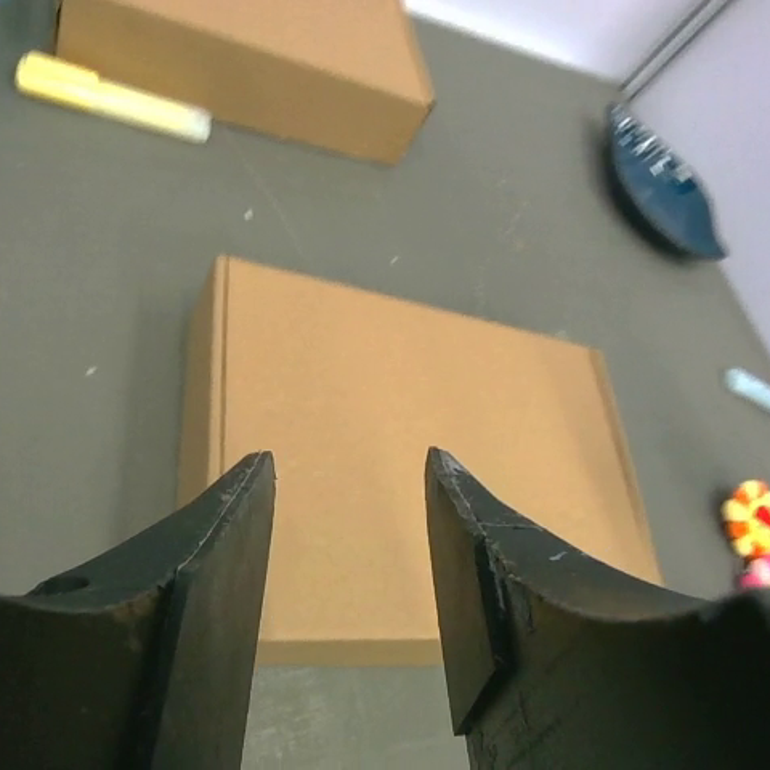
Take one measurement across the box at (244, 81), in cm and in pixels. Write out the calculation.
Physical span: about 22.6 cm
Endpoints: (121, 81), (427, 81)
Span in the image = 427 - 121 = 306 px
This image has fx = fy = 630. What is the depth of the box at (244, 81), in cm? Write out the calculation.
Distance = focal length * physical span / span in the image = 630 * 22.6 / 306 = 46.5 cm
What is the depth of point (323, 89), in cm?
44.0
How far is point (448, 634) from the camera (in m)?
0.116
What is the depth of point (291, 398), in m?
0.296
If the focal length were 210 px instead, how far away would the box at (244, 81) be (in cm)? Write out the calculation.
Distance = focal length * physical span / span in the image = 210 * 22.6 / 306 = 15.5 cm
